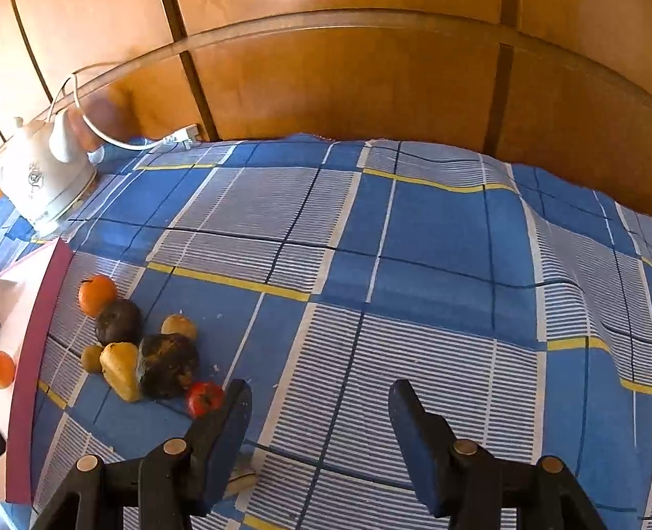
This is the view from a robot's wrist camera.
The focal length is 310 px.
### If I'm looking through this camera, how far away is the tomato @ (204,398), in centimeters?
16.3

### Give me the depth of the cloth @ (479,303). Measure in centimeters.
20.9

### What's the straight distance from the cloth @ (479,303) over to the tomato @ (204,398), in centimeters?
19.8

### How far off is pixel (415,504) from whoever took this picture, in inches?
5.2

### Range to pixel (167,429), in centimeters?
17.0

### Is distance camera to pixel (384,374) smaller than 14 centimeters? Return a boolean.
false

